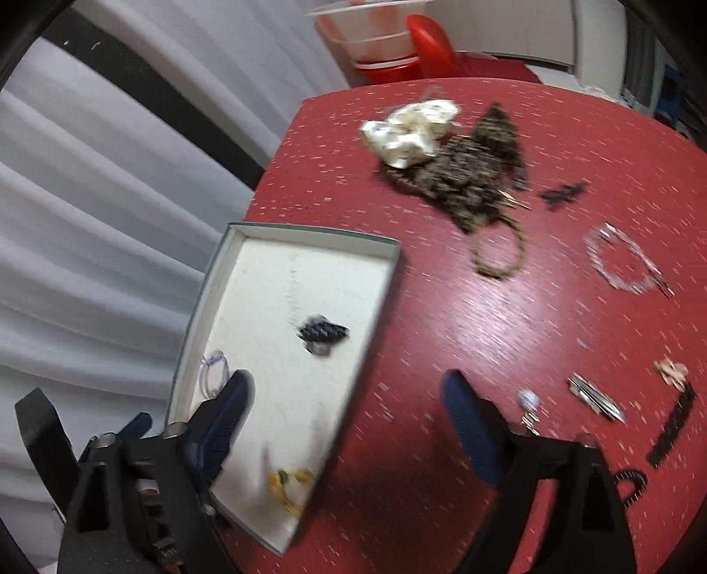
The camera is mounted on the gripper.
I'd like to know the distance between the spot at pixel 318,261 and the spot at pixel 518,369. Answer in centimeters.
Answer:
19.6 centimeters
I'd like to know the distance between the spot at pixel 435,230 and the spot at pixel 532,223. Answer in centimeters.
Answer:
8.7 centimeters
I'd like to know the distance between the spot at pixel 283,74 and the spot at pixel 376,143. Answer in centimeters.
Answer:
56.4 centimeters
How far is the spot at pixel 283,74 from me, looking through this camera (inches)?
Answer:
19.8 inches
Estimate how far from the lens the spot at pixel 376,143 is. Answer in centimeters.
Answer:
20.8 centimeters
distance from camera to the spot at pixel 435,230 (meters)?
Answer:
0.218 meters
